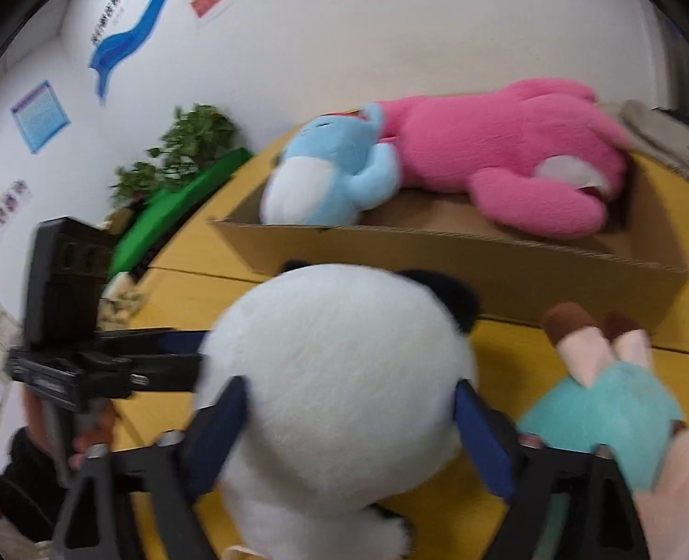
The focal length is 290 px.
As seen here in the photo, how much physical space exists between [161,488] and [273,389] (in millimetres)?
57

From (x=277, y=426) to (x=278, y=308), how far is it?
46 millimetres

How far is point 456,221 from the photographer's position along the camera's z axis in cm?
27.5

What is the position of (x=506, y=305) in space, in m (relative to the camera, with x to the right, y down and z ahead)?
(0.115, 0.017, 0.178)

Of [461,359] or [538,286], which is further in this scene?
[538,286]

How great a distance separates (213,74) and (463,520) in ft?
4.779

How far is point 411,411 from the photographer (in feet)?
0.309

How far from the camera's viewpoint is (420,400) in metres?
0.096

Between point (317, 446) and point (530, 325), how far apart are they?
0.576 feet

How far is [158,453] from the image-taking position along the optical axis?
58mm

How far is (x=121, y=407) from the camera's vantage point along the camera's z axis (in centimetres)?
29.8

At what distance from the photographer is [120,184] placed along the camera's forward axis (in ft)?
5.160

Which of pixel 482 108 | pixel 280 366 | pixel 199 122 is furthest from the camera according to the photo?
pixel 199 122

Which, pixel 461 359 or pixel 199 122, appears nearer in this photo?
pixel 461 359

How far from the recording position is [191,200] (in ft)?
3.347

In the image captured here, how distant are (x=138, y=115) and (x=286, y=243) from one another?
1.954 m

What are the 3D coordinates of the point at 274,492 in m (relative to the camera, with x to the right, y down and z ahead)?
(-0.031, 0.090, 0.093)

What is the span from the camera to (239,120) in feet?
3.506

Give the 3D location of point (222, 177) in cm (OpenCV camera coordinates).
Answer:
(-54.2, -46.3, 112.4)

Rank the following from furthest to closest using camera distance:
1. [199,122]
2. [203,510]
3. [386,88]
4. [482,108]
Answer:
[199,122]
[386,88]
[482,108]
[203,510]

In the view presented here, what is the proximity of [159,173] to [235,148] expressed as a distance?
40.2 cm

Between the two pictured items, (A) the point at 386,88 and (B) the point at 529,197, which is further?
(A) the point at 386,88

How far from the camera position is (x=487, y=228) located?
0.822 feet
